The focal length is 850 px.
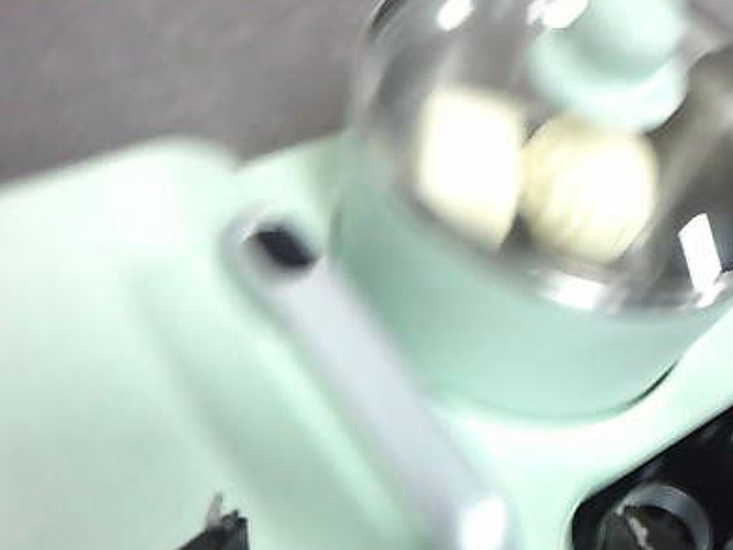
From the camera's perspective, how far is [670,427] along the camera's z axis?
32.0 cm

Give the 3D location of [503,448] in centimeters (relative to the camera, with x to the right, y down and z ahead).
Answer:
(5.0, 6.4, 30.5)

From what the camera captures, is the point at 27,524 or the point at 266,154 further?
the point at 266,154

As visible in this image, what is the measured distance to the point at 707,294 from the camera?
24.9 centimetres

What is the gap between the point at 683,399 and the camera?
0.328m

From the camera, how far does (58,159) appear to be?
0.420m

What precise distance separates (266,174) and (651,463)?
0.194 meters

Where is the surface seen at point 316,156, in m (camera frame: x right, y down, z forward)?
(-0.021, -0.051, 0.376)

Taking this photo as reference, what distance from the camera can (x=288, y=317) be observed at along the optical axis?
248mm

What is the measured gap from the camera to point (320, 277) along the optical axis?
0.250 meters

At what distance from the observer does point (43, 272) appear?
0.927ft

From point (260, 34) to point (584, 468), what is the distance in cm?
31.2

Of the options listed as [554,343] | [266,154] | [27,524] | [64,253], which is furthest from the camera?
[266,154]

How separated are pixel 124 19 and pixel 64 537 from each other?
0.327m

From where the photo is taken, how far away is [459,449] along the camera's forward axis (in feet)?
0.734

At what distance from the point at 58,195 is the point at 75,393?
0.077m

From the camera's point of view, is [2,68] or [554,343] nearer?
[554,343]

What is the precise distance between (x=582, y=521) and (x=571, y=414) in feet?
0.129

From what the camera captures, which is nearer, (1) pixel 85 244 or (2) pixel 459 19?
(1) pixel 85 244

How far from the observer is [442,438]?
0.734 feet

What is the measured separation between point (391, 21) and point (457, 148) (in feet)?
0.158

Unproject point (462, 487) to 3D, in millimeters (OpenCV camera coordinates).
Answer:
(25, 56, 218)

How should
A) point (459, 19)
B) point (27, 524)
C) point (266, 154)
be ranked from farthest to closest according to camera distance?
point (266, 154), point (459, 19), point (27, 524)
